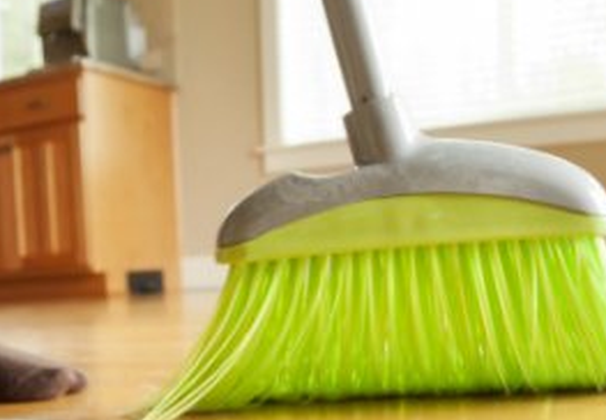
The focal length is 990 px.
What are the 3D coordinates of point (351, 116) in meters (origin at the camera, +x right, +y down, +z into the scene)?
(0.03, -0.06, 0.62)

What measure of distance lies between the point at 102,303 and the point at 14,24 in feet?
5.70

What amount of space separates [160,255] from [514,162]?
9.39ft

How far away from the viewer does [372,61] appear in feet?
2.10

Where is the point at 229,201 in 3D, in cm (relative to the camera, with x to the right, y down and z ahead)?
(-26, -3, 343)

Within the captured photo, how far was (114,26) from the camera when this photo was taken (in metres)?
3.34

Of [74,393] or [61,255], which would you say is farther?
[61,255]

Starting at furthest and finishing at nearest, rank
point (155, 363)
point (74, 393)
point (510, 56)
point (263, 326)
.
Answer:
1. point (510, 56)
2. point (155, 363)
3. point (74, 393)
4. point (263, 326)

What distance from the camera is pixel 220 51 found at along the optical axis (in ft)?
11.2

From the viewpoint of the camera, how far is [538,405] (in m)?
0.56

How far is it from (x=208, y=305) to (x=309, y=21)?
1.47 m

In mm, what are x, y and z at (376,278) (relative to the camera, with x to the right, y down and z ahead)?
(42, 40, 592)

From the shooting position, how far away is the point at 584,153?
9.77 feet

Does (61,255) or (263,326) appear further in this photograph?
(61,255)

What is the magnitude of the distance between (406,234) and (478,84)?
261 cm

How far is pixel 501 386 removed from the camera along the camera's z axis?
0.61 metres

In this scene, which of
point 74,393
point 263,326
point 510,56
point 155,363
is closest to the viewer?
point 263,326

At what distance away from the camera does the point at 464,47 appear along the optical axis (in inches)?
123

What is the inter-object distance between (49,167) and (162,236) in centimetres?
48

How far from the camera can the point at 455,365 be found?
0.60m

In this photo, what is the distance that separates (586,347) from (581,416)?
0.08 metres

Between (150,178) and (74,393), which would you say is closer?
(74,393)

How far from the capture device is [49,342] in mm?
1296
